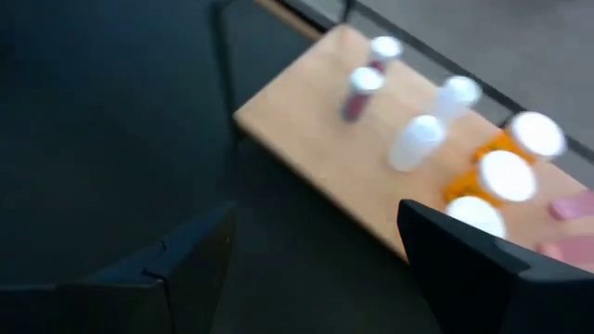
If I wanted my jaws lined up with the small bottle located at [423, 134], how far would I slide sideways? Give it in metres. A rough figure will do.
0.10 m right
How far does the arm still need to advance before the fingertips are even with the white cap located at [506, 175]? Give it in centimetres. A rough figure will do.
about 13 cm
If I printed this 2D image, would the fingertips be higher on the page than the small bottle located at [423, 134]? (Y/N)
N
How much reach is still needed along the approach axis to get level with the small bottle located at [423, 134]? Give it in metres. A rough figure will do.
about 0.16 m
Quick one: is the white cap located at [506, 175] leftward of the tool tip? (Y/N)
N
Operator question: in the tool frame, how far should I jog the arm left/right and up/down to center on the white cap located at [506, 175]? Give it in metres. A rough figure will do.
0.16 m right, then 0.04 m down
